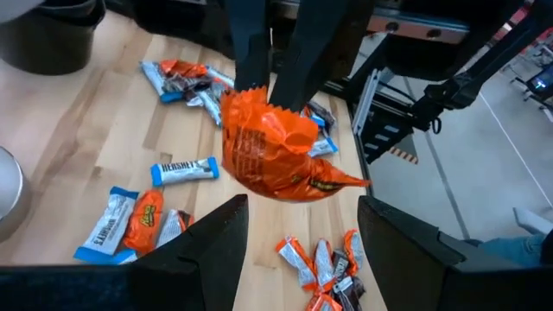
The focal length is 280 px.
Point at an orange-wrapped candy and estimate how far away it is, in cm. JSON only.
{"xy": [270, 136], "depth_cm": 9.1}
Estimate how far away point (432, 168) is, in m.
2.429
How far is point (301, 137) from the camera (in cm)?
9.4
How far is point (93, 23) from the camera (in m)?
0.365
